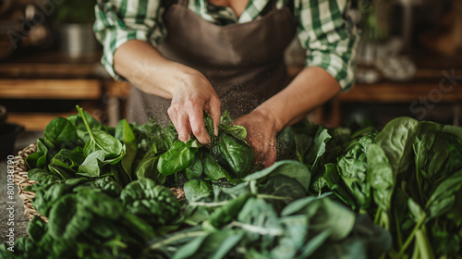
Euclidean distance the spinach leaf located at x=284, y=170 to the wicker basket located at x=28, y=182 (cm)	51
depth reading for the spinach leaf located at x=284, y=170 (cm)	123
